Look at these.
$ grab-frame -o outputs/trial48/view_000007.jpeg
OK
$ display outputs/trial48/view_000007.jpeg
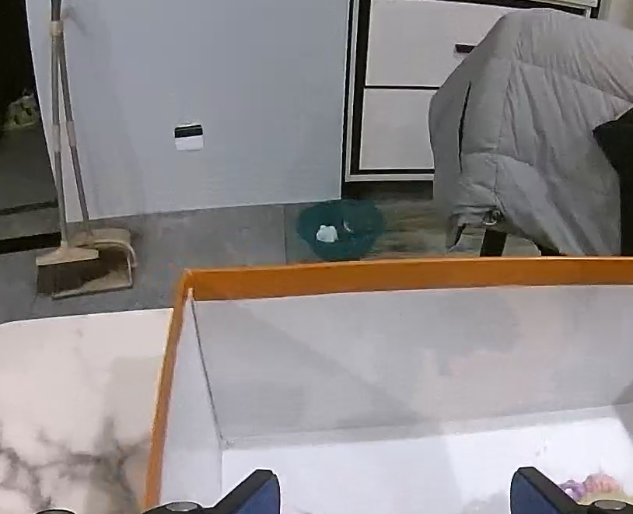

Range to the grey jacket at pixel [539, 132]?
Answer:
roughly 73.4 cm
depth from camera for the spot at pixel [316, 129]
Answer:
roughly 172.3 cm
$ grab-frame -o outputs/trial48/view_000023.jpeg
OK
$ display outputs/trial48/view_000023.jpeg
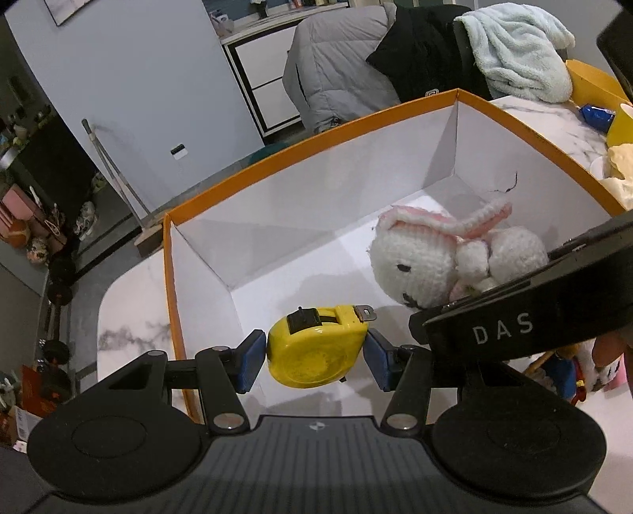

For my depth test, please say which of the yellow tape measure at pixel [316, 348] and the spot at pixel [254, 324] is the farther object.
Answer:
the spot at pixel [254, 324]
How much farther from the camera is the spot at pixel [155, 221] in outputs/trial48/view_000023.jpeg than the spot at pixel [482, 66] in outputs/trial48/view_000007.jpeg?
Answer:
71.8 cm
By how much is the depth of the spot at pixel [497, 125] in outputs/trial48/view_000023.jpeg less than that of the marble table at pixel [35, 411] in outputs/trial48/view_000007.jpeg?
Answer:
12.2 cm
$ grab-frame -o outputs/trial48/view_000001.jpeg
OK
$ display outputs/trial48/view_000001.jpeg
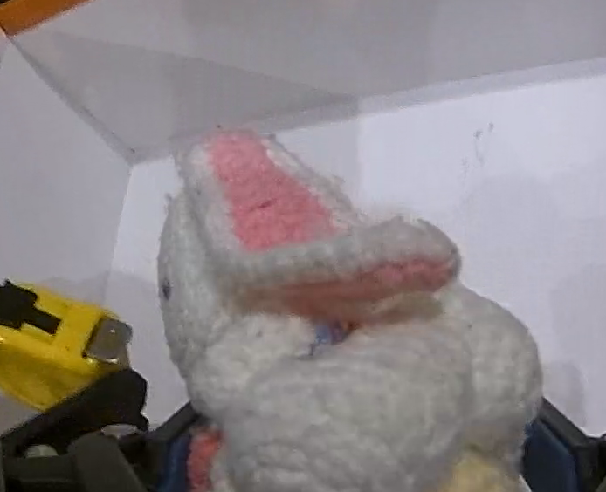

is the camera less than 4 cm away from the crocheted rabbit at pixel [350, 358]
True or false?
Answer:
false
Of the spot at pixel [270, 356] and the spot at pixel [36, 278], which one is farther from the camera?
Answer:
the spot at pixel [36, 278]
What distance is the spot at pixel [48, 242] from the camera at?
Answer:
roughly 27.0 cm
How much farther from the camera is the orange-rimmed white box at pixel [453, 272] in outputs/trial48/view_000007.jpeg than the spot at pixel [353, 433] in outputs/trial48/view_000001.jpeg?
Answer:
17.0 cm
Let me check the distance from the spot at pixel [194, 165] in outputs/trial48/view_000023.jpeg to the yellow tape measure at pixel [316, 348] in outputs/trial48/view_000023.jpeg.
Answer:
roughly 171.0 cm
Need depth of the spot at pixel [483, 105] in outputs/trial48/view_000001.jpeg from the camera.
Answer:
roughly 24.8 cm
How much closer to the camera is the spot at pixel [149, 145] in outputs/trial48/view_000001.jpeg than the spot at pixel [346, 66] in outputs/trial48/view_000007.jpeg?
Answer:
134.5 cm
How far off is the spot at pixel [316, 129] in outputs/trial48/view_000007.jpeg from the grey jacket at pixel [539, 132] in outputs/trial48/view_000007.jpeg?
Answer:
roughly 105.5 cm
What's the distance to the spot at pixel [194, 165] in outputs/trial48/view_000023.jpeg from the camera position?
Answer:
roughly 155.6 cm
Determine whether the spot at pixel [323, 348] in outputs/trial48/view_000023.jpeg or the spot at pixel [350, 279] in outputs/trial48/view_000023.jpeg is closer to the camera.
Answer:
the spot at pixel [323, 348] in outputs/trial48/view_000023.jpeg
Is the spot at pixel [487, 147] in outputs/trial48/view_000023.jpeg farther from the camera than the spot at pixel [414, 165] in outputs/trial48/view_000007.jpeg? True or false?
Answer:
false
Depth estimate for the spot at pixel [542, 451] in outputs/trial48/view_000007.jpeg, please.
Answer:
roughly 29.1 cm
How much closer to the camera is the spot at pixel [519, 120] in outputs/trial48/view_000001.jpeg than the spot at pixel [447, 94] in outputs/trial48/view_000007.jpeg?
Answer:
65.7 cm
